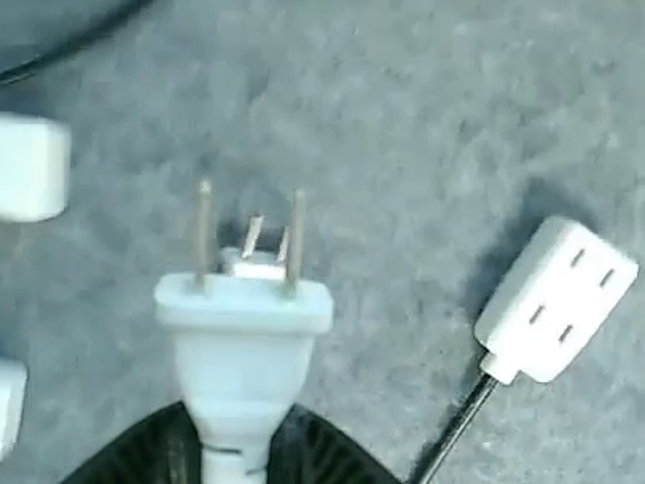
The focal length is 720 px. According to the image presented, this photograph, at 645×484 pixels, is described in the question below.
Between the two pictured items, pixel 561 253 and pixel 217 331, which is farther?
pixel 561 253

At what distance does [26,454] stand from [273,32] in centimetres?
16.6

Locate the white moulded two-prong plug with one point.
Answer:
(239, 328)

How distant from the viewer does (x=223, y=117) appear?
233 mm

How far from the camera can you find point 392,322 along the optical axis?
249 millimetres

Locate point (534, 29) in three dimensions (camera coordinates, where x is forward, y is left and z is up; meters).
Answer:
(0.238, -0.067, 0.067)

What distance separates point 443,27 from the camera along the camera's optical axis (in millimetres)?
235

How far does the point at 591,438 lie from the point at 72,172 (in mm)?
204

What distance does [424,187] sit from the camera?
243 millimetres

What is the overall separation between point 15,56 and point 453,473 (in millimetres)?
205

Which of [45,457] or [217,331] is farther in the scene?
[45,457]

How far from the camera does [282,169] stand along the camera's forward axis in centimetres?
23.8

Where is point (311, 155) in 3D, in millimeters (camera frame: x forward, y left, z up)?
(238, 4, 28)

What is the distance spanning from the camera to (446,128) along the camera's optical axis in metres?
0.241

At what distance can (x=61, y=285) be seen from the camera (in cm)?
23.6

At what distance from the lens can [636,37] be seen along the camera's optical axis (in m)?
0.242

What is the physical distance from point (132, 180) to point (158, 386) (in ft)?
0.233
